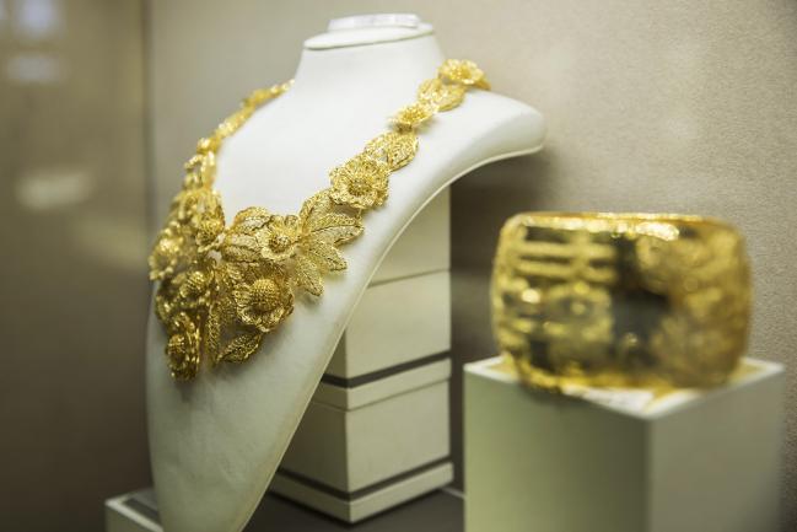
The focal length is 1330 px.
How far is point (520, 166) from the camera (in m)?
0.572
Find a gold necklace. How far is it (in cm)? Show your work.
Pixel: (267, 243)
Endpoints: (166, 327), (470, 62)
Size in pixels = sqrt((470 - 166)^2 + (327 - 62)^2) = 403 px
True size: about 15.4 cm
Depth = focal length * true size / size in pixels = 1330 * 15.4 / 403 = 50.8 cm
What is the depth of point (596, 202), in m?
0.545
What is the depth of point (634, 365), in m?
0.403
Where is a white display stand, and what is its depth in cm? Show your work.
Pixel: (382, 390)
Endpoints: (340, 517), (448, 193)
Size in pixels = sqrt((448 - 340)^2 + (517 - 193)^2) = 342 px
True size: about 14.5 cm
Depth = focal length * true size / size in pixels = 1330 * 14.5 / 342 = 56.4 cm
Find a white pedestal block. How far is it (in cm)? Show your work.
Pixel: (371, 444)
Endpoints: (280, 494), (447, 398)
Size in pixels = sqrt((447 - 280)^2 + (494 - 398)^2) = 193 px
True size: about 8.2 cm
Depth = focal length * true size / size in pixels = 1330 * 8.2 / 193 = 56.5 cm
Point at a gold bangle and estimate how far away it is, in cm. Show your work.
Pixel: (622, 299)
Endpoints: (491, 294), (749, 306)
Size in pixels = sqrt((749 - 491)^2 + (306 - 294)^2) = 258 px
True size: about 7.8 cm
Depth = focal length * true size / size in pixels = 1330 * 7.8 / 258 = 40.2 cm
